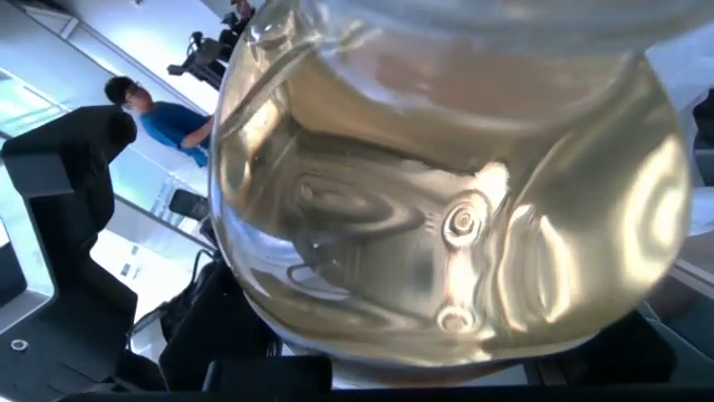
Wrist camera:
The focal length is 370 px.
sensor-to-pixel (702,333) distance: 36 inches
